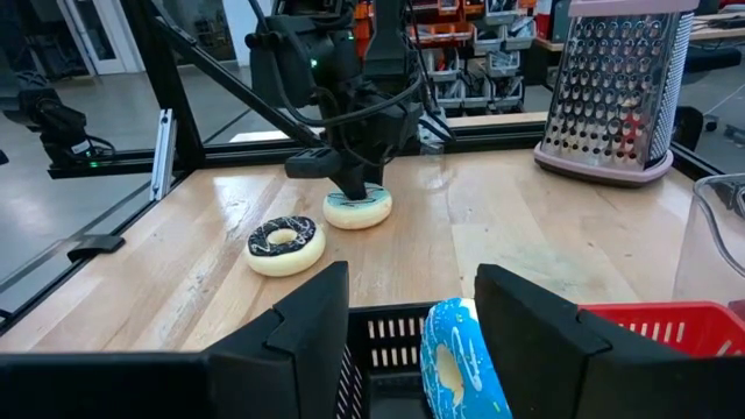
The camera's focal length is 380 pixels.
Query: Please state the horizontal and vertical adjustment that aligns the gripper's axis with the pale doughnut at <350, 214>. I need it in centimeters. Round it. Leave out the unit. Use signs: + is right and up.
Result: -4, -10
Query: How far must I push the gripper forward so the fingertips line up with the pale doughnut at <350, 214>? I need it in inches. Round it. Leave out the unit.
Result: 12
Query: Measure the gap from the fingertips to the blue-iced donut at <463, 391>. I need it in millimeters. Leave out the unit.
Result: 120
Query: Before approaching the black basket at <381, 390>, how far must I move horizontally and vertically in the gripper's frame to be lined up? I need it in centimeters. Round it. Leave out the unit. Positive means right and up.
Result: -1, -15
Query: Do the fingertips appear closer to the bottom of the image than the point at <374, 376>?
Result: no
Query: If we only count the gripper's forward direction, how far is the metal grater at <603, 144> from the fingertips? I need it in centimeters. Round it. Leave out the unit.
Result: 35
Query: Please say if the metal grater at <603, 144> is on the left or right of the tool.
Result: right
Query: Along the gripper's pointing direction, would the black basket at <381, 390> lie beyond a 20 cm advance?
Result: no
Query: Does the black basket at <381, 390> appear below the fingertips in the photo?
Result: yes
